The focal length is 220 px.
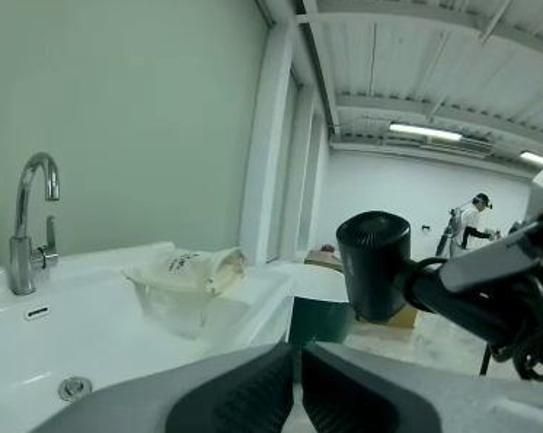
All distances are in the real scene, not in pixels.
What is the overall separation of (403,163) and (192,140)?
431.5 centimetres

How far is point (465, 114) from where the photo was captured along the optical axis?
2379 mm

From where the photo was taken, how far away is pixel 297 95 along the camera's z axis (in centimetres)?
247.5

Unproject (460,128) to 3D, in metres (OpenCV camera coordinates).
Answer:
(3.162, -1.602, 2.868)

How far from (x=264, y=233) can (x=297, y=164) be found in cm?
115.0

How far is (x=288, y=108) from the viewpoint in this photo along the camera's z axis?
7.522 ft

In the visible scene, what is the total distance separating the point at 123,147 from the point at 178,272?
50.3cm

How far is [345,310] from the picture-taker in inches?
34.76

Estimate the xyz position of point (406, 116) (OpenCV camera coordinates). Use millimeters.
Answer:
(2031, -1588, 2889)

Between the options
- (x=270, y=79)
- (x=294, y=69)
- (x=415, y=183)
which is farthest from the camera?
(x=415, y=183)

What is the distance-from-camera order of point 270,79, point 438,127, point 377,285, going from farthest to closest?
1. point 438,127
2. point 270,79
3. point 377,285

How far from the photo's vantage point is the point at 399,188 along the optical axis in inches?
158.05

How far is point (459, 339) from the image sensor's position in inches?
57.83

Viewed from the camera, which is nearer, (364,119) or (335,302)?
(335,302)

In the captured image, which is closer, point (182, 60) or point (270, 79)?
point (182, 60)

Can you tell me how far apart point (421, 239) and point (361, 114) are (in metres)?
2.729

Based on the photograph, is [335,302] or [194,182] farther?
[194,182]

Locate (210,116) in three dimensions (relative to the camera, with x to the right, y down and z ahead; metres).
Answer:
(-0.326, -0.528, 1.117)

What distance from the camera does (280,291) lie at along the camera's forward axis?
497mm

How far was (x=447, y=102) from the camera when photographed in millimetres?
2394

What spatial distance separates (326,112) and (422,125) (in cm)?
154.6

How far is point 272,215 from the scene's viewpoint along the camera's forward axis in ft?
7.312

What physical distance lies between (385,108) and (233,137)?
2587mm
